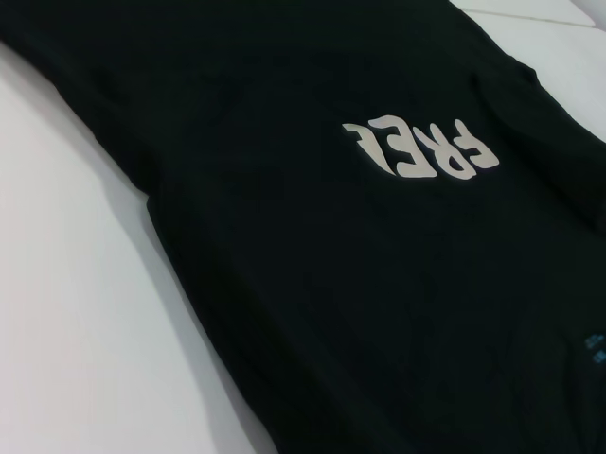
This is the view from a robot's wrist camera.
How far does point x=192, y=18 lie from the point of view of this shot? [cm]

37.7 centimetres

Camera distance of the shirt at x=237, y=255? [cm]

25.2 centimetres

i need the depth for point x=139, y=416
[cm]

21.3 centimetres

